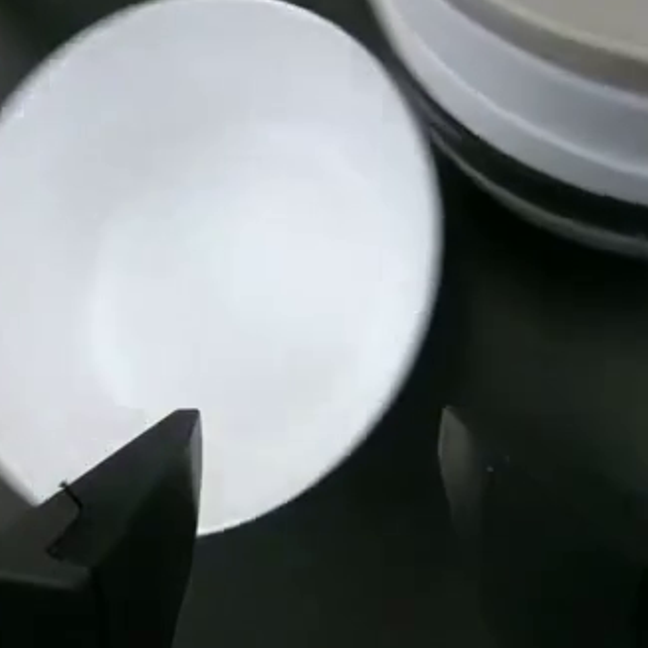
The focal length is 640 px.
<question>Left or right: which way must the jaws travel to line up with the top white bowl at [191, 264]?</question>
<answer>Left, no doubt.</answer>
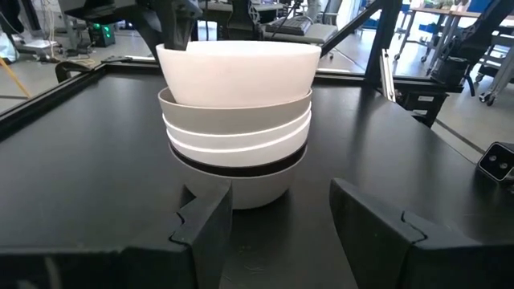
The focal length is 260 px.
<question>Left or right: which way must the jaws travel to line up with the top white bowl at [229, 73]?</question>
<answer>Left, no doubt.</answer>
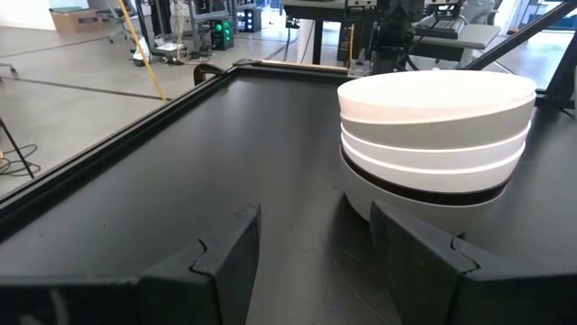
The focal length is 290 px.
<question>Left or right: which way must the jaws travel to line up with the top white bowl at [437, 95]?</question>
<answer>Right, no doubt.</answer>
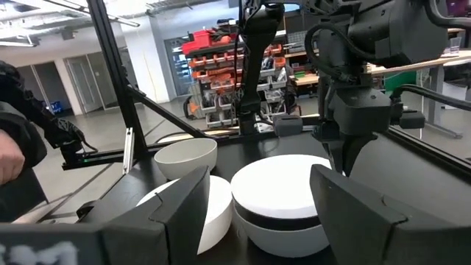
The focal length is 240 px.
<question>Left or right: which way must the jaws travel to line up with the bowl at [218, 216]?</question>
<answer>Left, no doubt.</answer>
